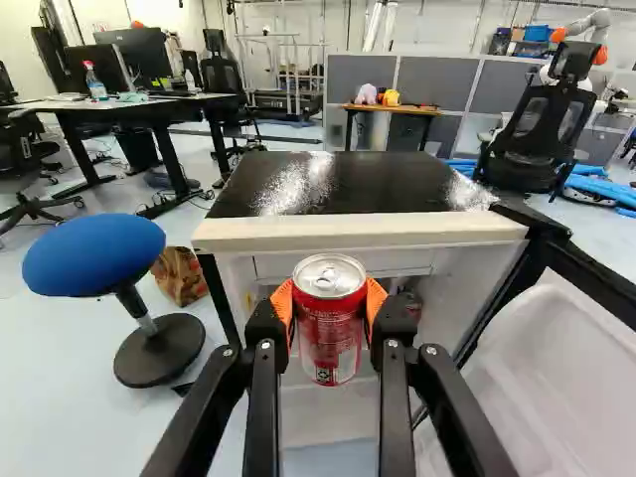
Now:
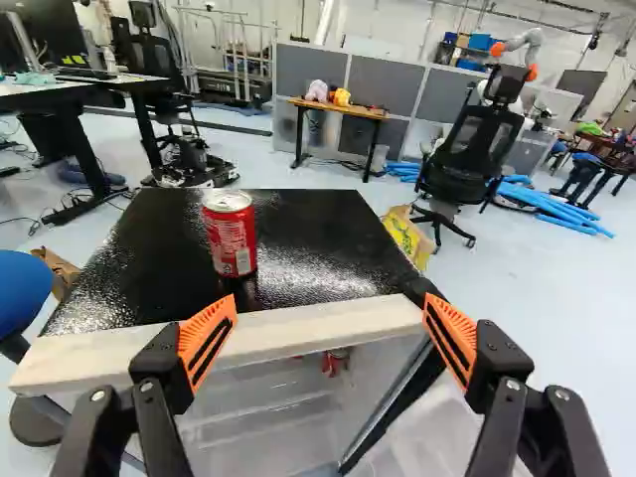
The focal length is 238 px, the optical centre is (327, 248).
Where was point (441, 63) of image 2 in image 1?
[496, 54]
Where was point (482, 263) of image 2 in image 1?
hidden
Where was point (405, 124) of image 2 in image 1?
[458, 120]
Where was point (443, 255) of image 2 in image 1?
hidden
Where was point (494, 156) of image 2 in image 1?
[564, 137]
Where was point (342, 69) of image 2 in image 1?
[391, 70]
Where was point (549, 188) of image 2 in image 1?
[629, 181]
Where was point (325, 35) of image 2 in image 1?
[373, 43]
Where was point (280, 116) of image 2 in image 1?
[329, 123]
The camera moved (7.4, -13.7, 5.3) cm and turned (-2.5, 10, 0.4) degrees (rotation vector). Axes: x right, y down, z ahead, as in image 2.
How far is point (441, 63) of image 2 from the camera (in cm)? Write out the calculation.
Same point in image 1: (496, 54)
Lens distortion: too large to triangulate
Estimated depth: about 253.5 cm
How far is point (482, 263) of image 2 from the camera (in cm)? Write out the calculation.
Same point in image 1: hidden, so can't triangulate
Estimated depth: about 183.1 cm
